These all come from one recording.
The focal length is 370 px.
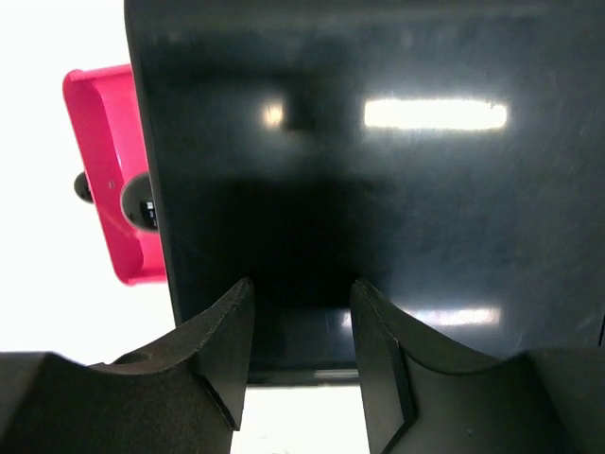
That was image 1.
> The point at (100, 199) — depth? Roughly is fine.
approx. 29 centimeters
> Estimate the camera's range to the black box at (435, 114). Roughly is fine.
approx. 13 centimeters
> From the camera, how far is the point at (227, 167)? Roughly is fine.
approx. 14 centimeters
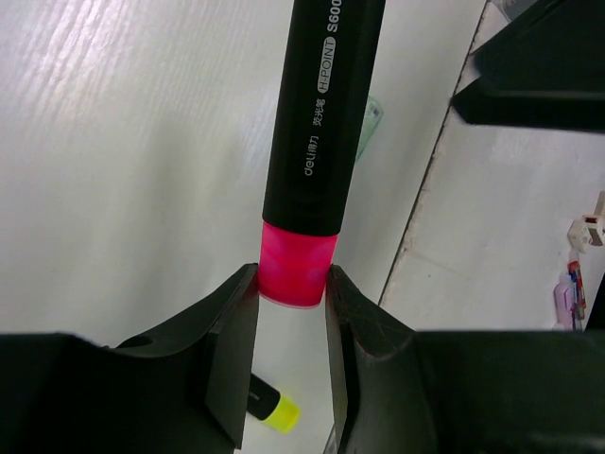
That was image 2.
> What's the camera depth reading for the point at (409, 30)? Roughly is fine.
approx. 34 centimeters
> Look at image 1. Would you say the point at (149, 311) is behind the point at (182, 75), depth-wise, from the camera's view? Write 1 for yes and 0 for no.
1
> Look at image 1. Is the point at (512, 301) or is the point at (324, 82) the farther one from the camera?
the point at (512, 301)
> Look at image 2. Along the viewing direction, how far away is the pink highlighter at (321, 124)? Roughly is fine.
approx. 11 centimeters
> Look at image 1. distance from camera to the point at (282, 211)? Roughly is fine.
approx. 14 centimeters
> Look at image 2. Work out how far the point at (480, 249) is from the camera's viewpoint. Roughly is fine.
approx. 46 centimeters
